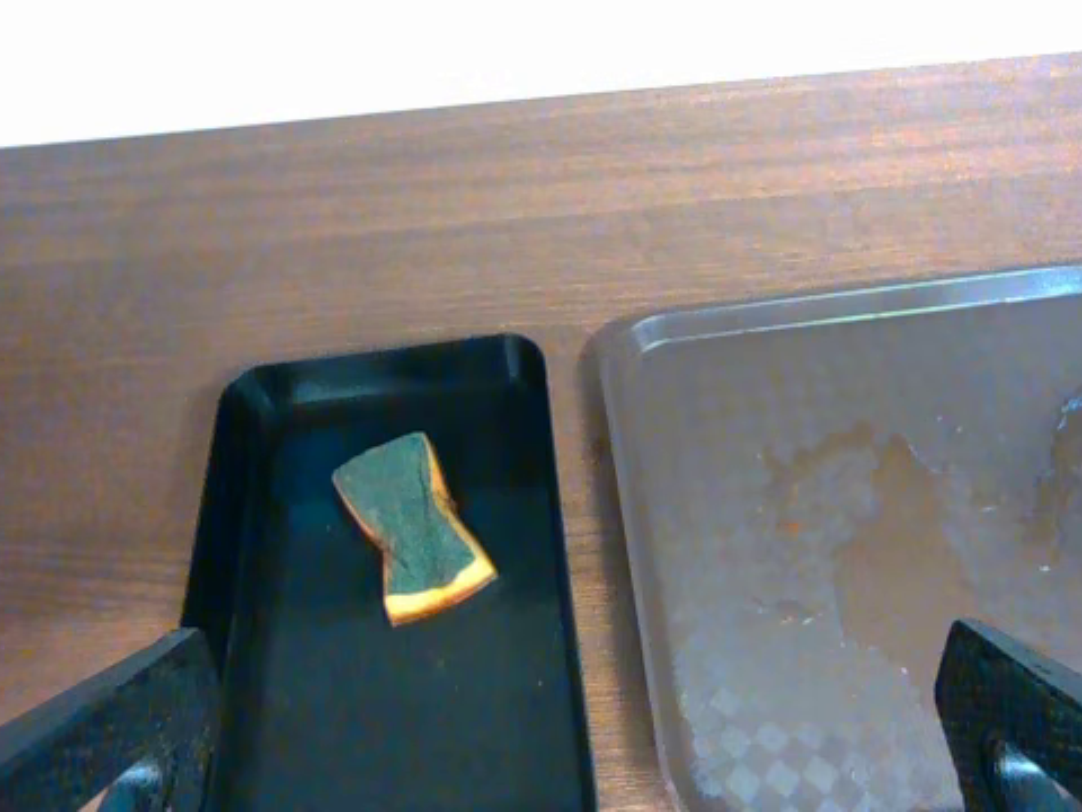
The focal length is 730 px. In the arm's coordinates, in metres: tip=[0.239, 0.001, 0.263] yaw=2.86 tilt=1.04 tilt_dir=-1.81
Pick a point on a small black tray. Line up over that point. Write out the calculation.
Small black tray: pixel (312, 655)
Going straight down, the gripper lands: below the image
Error right in the image ≈ -0.152 m
Error up in the image ≈ 0.073 m
Image right, in the arm's axes = (cos(yaw), sin(yaw)) = (cos(2.86), sin(2.86)) = (-0.961, 0.278)
Image up, in the arm's axes = (-sin(yaw), cos(yaw)) = (-0.278, -0.961)
Move = error right · image right + error up · image up = -0.152 · (-0.961, 0.278) + 0.073 · (-0.278, -0.961) = (0.126, -0.112) m
New position = tip + move = (0.239, 0.001) + (0.126, -0.112) = (0.365, -0.111) m
Distance to move = √(0.126² + (-0.112)²) = 0.169 m
Lined up already (within 0.02 m)? 0.169 ≥ 0.02, so no
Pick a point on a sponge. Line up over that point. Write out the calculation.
Sponge: pixel (413, 526)
Going straight down, the gripper lands: below the image
Error right in the image ≈ -0.101 m
Error up in the image ≈ 0.131 m
Image right, in the arm's axes = (cos(yaw), sin(yaw)) = (cos(2.86), sin(2.86)) = (-0.961, 0.278)
Image up, in the arm's axes = (-sin(yaw), cos(yaw)) = (-0.278, -0.961)
Move = error right · image right + error up · image up = -0.101 · (-0.961, 0.278) + 0.131 · (-0.278, -0.961) = (0.061, -0.154) m
New position = tip + move = (0.239, 0.001) + (0.061, -0.154) = (0.300, -0.153) m
Distance to move = √(0.061² + (-0.154)²) = 0.166 m
Lined up already (within 0.02 m)? 0.166 ≥ 0.02, so no
